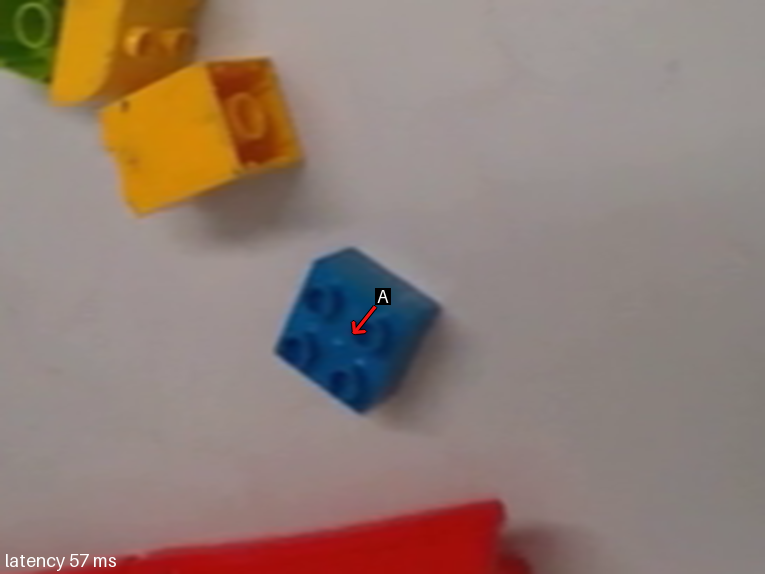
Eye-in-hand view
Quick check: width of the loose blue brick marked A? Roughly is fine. 36 mm
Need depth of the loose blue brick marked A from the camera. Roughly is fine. 284 mm
